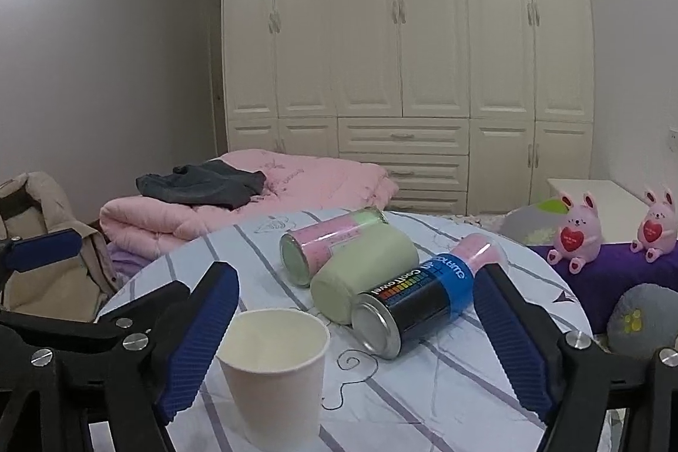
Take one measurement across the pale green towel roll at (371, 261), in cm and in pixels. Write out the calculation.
Actual size: about 11.8 cm
Opposite edges: (317, 308), (404, 234)
Size in the image = sqrt((404 - 317)^2 + (308 - 234)^2) = 114 px
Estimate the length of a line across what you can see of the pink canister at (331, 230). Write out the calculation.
Actual size: about 11.7 cm
Opposite edges: (286, 267), (358, 209)
Size in the image = sqrt((358 - 286)^2 + (267 - 209)^2) = 92 px
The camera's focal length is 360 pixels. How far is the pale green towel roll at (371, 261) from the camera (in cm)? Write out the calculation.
Distance = focal length * actual size / size in the image = 360 * 11.8 / 114 = 37.3 cm
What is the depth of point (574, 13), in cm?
167.1
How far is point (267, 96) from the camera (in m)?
2.251
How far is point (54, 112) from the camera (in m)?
1.868
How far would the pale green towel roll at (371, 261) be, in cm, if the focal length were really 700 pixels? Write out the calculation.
Distance = focal length * actual size / size in the image = 700 * 11.8 / 114 = 72.5 cm
